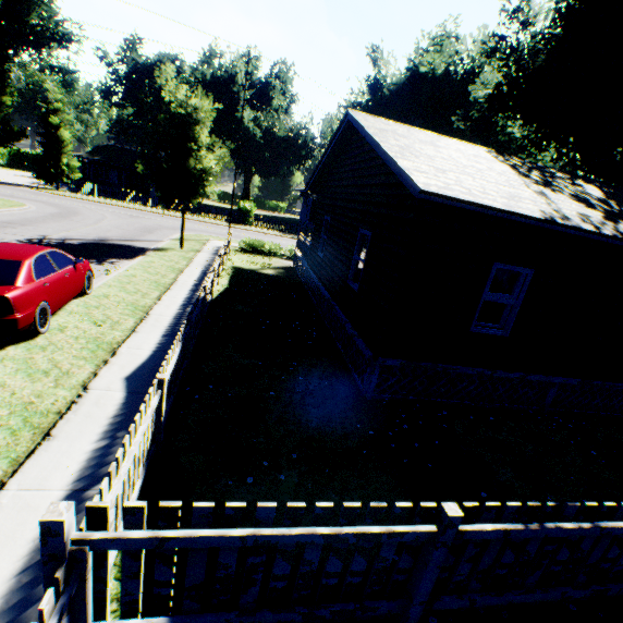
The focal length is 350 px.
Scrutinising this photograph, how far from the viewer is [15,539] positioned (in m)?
3.65

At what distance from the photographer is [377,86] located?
65.5m

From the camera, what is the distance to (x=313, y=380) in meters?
8.29

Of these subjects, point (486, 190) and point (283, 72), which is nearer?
point (486, 190)

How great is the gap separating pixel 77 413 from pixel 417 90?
7418 cm

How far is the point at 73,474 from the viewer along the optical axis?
4.53m

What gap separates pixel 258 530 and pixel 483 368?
7.04 metres

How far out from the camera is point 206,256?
752 inches

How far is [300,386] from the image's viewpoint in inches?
312

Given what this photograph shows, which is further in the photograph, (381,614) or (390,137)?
(390,137)

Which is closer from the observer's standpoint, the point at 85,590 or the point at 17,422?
the point at 85,590

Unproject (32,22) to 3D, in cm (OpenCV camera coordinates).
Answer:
(-3976, -4128, 5245)

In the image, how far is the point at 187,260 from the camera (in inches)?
678

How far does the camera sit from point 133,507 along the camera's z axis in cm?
257

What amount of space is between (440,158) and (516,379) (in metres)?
5.68

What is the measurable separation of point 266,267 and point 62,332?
41.5 feet

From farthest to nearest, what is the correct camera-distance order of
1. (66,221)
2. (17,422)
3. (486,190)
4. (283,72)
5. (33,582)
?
(283,72) > (66,221) > (486,190) > (17,422) > (33,582)

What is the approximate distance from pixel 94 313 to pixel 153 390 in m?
6.09

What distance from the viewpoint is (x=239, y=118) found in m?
48.2

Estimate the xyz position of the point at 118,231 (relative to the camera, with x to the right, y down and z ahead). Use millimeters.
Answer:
(-11532, -4783, 21476)

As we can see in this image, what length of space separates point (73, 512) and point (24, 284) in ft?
21.5

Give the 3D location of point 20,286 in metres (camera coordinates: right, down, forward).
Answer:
(-5.74, -0.48, 7.12)

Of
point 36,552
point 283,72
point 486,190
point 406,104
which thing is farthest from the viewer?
point 406,104
